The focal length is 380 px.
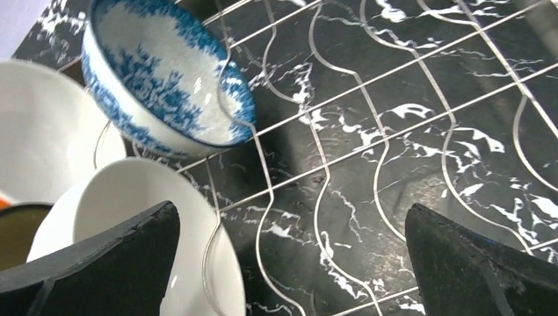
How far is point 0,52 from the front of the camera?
52.4 centimetres

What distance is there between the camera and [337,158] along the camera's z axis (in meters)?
0.276

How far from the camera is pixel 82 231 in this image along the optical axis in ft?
0.548

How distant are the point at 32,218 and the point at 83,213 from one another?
0.070 meters

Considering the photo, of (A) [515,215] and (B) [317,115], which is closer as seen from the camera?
(A) [515,215]

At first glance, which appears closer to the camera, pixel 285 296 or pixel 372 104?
pixel 285 296

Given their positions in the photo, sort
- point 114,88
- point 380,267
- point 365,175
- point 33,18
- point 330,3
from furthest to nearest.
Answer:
point 33,18, point 330,3, point 365,175, point 380,267, point 114,88

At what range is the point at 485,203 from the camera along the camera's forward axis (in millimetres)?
225

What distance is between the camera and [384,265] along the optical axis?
23.6 cm

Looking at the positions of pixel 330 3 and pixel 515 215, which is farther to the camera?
pixel 330 3

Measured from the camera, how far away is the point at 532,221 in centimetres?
21.2

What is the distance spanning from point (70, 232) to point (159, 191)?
6.2cm

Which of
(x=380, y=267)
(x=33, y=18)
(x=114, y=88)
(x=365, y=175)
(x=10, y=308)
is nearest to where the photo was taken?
(x=10, y=308)

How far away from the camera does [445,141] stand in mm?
249

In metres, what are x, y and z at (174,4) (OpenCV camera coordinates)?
(-0.074, -0.109, 0.277)

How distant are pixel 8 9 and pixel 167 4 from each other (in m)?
0.381

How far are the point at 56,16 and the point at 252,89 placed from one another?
34.0cm

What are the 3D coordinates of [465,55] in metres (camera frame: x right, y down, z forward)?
(0.134, -0.073, 0.265)

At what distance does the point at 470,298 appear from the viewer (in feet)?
0.306

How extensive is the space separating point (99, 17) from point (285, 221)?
0.177 meters

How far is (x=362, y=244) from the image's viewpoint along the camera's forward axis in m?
0.247

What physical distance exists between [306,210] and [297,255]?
0.033m

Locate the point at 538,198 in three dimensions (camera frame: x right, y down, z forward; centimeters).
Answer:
(15.4, 2.4, 21.5)
